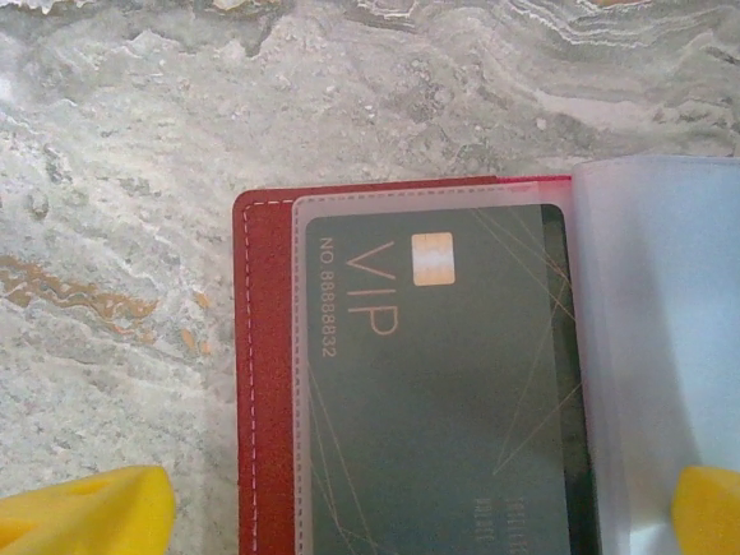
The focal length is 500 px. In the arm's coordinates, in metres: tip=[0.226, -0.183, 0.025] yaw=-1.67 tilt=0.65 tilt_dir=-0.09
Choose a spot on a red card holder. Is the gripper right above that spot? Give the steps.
Red card holder: pixel (262, 213)
Going straight down, the gripper lands at: (421, 489)
Offset right in the picture ~ -0.036 m
Offset up in the picture ~ 0.060 m
Picture right, in the arm's axes = (cos(yaw), sin(yaw)) = (cos(-1.67), sin(-1.67)) = (-0.099, -0.995)
Picture up, in the arm's axes = (-sin(yaw), cos(yaw)) = (0.995, -0.099)
Move = offset right * picture right + offset up * picture up = -0.036 * (-0.099, -0.995) + 0.060 * (0.995, -0.099) = (0.063, 0.030) m
New position = tip + move = (0.226, -0.183) + (0.063, 0.030) = (0.289, -0.153) m
Length of the move = sqrt(0.063**2 + 0.030**2) = 0.070 m
Lined up (within 0.02 m)? 0.070 >= 0.02, so no
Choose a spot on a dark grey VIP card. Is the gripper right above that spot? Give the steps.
Dark grey VIP card: pixel (454, 503)
Going straight down, the gripper lands at: (421, 489)
Offset right in the picture ~ 0.006 m
Offset up in the picture ~ -0.002 m
Picture right, in the arm's axes = (cos(yaw), sin(yaw)) = (cos(-1.67), sin(-1.67)) = (-0.099, -0.995)
Picture up, in the arm's axes = (-sin(yaw), cos(yaw)) = (0.995, -0.099)
Move = offset right * picture right + offset up * picture up = 0.006 * (-0.099, -0.995) + (-0.002) * (0.995, -0.099) = (-0.003, -0.006) m
New position = tip + move = (0.226, -0.183) + (-0.003, -0.006) = (0.223, -0.189) m
Length of the move = sqrt((-0.003)**2 + (-0.006)**2) = 0.007 m
Lined up (within 0.02 m)? 0.007 < 0.02, so yes
